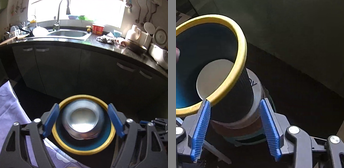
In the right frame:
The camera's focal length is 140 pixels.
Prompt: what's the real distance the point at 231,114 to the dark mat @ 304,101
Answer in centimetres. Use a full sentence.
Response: From the point at 231,114 to the dark mat @ 304,101 it is 57.6 centimetres.

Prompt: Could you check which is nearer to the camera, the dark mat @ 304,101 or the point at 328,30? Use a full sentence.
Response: Between the dark mat @ 304,101 and the point at 328,30, the lens is nearest to the point at 328,30.

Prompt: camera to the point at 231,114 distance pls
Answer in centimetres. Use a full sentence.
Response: The camera depth at the point at 231,114 is 37.2 centimetres.

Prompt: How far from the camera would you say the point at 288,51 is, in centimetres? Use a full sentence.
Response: The estimated depth of the point at 288,51 from the camera is 73.9 centimetres.

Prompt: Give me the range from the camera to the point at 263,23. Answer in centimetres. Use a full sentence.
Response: Relative to the camera, the point at 263,23 sits at a depth of 65.5 centimetres.

